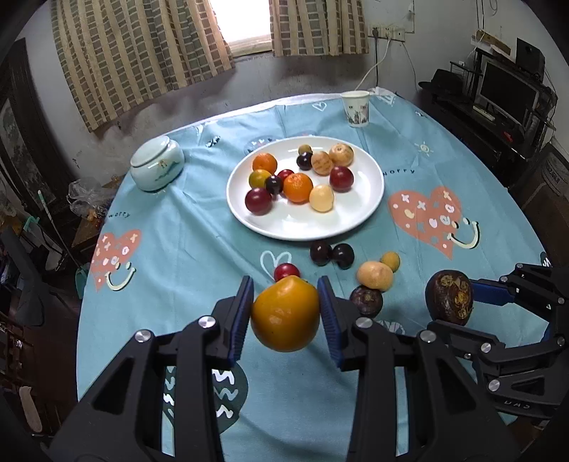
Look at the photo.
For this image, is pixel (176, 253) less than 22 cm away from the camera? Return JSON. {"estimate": false}
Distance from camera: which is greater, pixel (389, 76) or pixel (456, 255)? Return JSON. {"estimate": "pixel (389, 76)"}
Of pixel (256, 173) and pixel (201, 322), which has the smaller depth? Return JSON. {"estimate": "pixel (201, 322)"}
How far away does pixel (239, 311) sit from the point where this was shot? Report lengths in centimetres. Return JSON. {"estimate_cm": 8.8}
